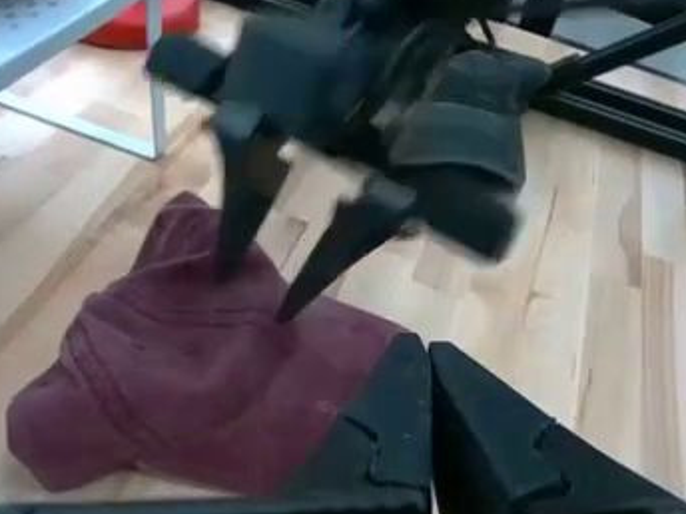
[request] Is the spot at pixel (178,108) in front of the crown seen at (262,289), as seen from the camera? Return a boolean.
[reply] false
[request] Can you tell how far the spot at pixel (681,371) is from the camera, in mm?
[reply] roughly 455 mm
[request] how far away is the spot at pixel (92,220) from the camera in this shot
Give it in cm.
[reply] roughly 46.6 cm
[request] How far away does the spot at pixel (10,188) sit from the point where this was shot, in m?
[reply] roughly 0.475 m
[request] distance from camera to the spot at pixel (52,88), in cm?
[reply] roughly 56.1 cm
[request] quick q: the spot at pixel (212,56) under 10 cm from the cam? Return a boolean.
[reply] false
